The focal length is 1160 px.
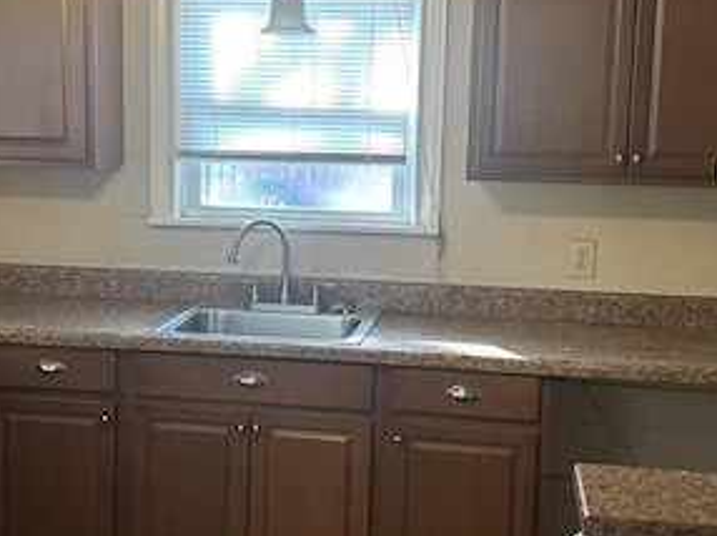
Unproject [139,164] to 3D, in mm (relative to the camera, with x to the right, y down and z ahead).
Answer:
(-722, -342, 3771)

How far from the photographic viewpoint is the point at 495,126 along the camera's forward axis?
11.0 feet

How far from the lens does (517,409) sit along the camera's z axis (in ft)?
10.2

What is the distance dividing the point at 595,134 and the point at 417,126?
0.60m

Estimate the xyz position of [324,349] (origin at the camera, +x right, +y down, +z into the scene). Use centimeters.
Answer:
(-9, 22, 313)

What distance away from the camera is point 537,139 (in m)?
3.33

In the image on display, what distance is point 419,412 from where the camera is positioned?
3161mm

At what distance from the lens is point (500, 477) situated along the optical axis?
315 cm

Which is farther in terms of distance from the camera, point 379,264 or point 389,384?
point 379,264

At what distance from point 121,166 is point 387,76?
0.92 meters

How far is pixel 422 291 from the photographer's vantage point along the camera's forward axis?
3.68m

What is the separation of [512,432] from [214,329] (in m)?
1.03

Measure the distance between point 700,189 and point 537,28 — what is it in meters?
0.69

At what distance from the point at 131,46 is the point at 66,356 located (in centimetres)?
107

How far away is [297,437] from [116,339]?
574 mm

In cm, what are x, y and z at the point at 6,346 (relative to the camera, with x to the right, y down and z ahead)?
(-101, 23, 328)

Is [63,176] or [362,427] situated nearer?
[362,427]

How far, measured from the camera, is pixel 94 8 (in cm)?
346

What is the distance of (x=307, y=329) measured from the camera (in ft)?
11.9

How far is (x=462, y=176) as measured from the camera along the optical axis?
12.0ft
